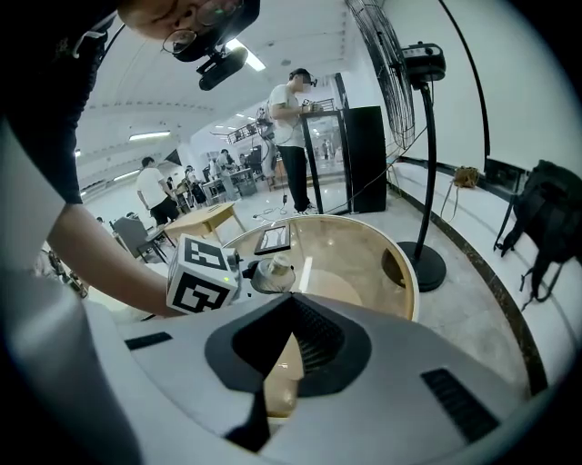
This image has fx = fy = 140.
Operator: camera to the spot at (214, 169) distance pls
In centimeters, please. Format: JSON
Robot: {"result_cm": 332.9}
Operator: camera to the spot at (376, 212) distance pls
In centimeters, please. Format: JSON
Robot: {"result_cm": 138.9}
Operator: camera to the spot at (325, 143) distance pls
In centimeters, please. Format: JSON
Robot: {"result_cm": 112.4}
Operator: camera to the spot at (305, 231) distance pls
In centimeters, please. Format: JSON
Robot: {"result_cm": 54.9}
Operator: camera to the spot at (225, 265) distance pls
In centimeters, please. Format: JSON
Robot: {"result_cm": 15.5}
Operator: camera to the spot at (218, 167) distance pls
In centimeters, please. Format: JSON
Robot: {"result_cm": 331.3}
